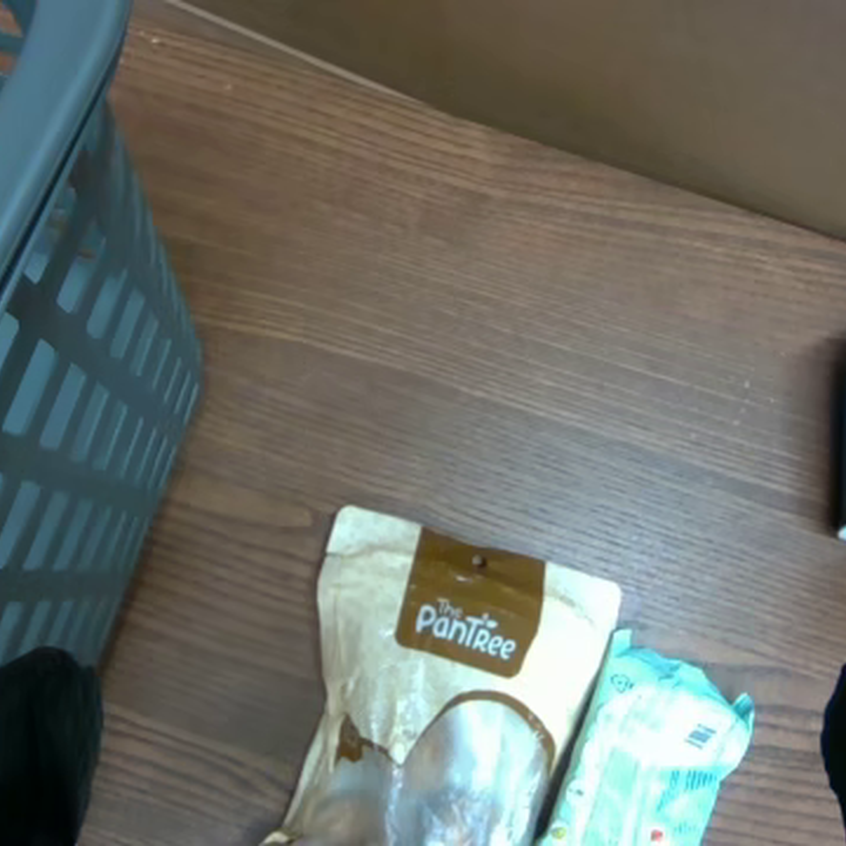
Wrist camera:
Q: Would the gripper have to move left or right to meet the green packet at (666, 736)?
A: right
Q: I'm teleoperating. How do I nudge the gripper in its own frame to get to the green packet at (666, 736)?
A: 10.3 centimeters to the right, then 23.0 centimeters down, then 19.8 centimeters forward
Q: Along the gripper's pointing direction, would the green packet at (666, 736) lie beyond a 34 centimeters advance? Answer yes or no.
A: no
